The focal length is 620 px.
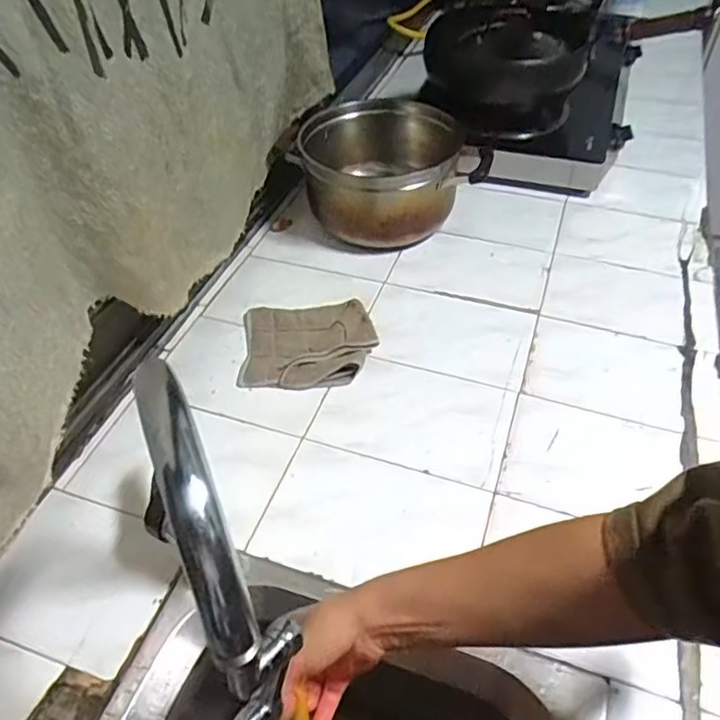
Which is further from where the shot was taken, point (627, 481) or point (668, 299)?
point (668, 299)

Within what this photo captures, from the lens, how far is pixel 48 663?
0.551 metres

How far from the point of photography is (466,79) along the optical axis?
114.1 centimetres

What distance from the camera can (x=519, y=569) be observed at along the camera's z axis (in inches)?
15.68

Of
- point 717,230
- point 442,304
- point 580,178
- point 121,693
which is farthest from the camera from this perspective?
point 717,230

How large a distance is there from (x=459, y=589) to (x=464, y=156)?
2.268 ft

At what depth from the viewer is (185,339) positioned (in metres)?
0.834

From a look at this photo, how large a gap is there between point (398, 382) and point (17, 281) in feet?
1.398

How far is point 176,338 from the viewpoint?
856mm

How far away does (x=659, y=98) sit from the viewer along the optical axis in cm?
121.8

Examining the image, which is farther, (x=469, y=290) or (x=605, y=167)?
(x=605, y=167)

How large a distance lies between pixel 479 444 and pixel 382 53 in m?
1.169

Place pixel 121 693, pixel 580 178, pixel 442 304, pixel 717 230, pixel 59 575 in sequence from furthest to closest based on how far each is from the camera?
pixel 717 230 > pixel 580 178 > pixel 442 304 > pixel 59 575 > pixel 121 693

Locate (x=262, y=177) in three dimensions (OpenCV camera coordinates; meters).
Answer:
(-0.153, -0.287, 0.973)

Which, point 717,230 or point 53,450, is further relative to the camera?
point 717,230

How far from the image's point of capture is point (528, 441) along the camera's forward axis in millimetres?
700

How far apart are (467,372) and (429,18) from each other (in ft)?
3.078

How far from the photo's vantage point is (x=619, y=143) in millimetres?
1067

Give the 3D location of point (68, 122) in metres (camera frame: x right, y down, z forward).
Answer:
(-0.261, -0.212, 0.552)

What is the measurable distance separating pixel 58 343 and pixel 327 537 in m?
0.345

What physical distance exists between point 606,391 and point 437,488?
0.834 feet

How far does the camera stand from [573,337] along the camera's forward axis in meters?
0.812

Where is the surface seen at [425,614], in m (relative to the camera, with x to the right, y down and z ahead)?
(0.045, 0.174, 0.422)
